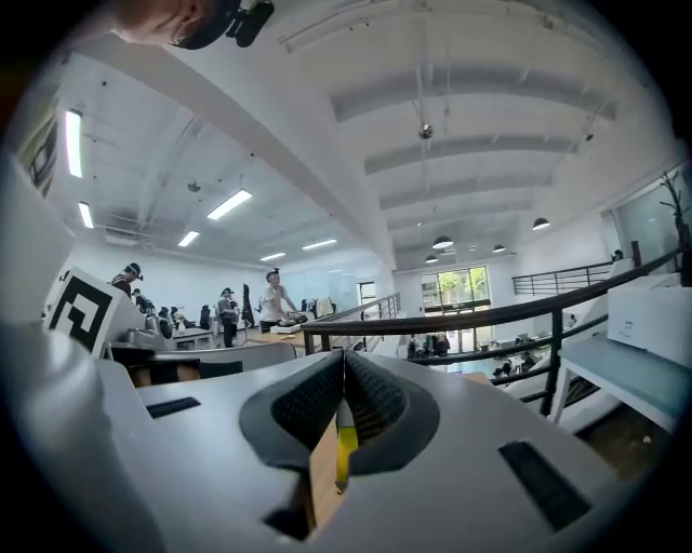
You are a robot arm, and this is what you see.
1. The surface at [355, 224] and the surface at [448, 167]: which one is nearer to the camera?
the surface at [355, 224]
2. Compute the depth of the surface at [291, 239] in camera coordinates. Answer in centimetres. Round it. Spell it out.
six hundred twenty-four centimetres
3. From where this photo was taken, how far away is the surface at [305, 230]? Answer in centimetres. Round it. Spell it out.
five hundred seventy-four centimetres
